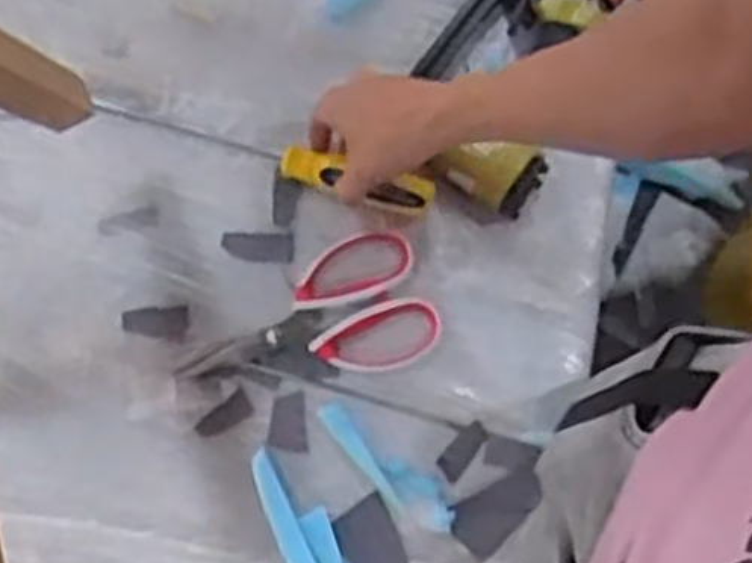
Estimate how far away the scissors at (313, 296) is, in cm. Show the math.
Edges: (174, 368), (408, 277)
True size parallel to the image plane ≈ 18.2 cm
Size in pixels = √((408 − 174)² + (368 − 277)²) = 251 px
Focal length ≈ 1170 px
Depth = focal length × true size ÷ size in pixels = 1170 × 18.2 ÷ 251 = 84.8 cm
